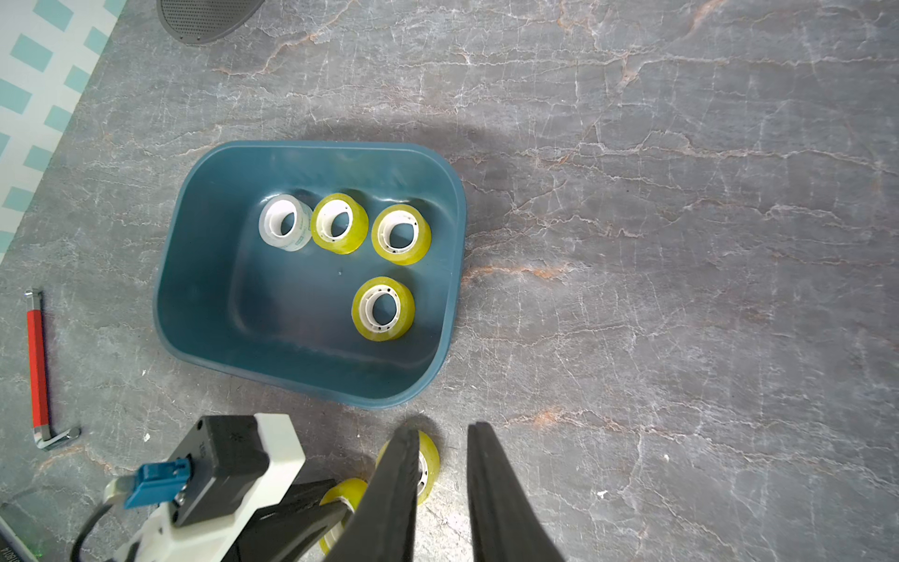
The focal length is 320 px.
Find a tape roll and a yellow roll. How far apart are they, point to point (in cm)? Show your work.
Tape roll: pixel (379, 287), depth ≈ 25.9 cm
Yellow roll: pixel (398, 215), depth ≈ 26.7 cm
Offset in the image plane ≈ 5.8 cm
Depth offset = 26.7 − 25.9 = 0.8 cm
Distance = √(offset in the image plane² + depth offset²) = √(5.8² + 0.8²) = 5.9 cm
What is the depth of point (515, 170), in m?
0.266
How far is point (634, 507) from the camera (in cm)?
20.9
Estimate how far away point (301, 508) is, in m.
0.219
